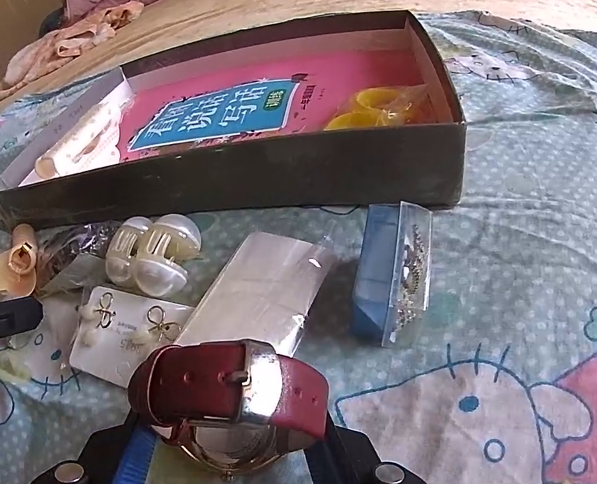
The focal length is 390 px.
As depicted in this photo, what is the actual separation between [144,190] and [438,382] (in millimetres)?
165

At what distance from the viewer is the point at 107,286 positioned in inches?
6.56

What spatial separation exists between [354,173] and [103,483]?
5.81 inches

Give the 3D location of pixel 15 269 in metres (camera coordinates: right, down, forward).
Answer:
(-0.157, 0.010, 0.178)

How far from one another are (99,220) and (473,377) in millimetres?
213

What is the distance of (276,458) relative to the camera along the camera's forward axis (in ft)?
0.38

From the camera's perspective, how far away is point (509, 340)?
0.12 m

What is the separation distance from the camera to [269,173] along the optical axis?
0.17 m

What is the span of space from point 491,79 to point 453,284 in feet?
0.65

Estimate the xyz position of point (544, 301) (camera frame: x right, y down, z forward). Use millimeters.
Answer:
(97, 18, 129)

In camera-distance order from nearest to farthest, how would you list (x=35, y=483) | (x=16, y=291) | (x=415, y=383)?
(x=35, y=483), (x=415, y=383), (x=16, y=291)

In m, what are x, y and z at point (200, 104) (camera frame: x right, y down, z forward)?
(-0.075, -0.115, 0.300)

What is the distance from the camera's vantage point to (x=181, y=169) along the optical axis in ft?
0.58

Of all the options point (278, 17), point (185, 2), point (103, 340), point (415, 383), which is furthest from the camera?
point (185, 2)

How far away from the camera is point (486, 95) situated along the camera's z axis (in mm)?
237

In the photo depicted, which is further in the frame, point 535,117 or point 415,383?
point 535,117

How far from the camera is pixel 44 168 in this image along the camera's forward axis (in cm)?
21.9

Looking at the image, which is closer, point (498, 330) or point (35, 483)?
point (35, 483)

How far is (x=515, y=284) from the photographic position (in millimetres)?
138

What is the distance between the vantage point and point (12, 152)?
0.35 metres

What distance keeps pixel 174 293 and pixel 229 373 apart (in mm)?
96

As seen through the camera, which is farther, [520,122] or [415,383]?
[520,122]

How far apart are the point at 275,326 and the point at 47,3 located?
10.389 ft
